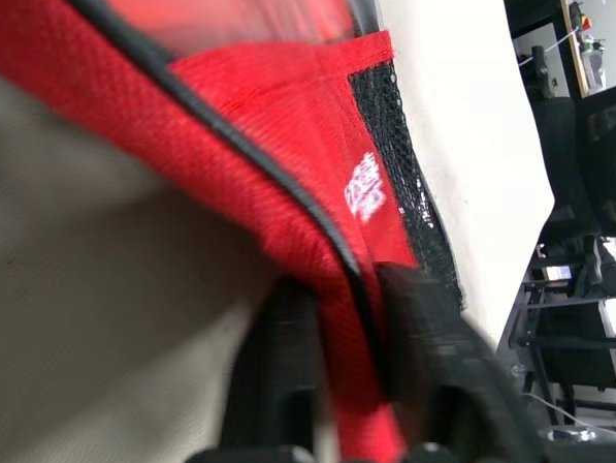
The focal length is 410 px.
Find the depth of the spot at [344, 345].
Options: 7.8cm | 2.9cm | 4.7cm
Answer:
7.8cm
How far does the camera sit from the spot at [358, 421]?
Options: 8.4cm | 15.2cm
Answer:
8.4cm
What's the distance from my viewpoint to the spot at [39, 254]?
Options: 7.9cm | 13.3cm
Answer:
7.9cm
Find the distance between the spot at [92, 36] and the camera.
Options: 7.2cm | 12.0cm | 4.3cm
Answer:
7.2cm
Quick one: depth of the spot at [349, 294]?
Options: 7.4cm | 5.0cm
Answer:
7.4cm
Can you estimate how far the spot at [349, 294] is from the spot at [39, 254]?
Options: 1.3cm | 13.4cm | 2.8cm | 6.2cm
Answer:
6.2cm
For the log: distance between the spot at [344, 345] and the spot at [186, 168]?
Options: 1.2cm | 4.4cm | 2.2cm | 8.6cm
Answer:
4.4cm
What is the depth value of the spot at [186, 168]?
Options: 3.2cm | 6.6cm
Answer:
6.6cm
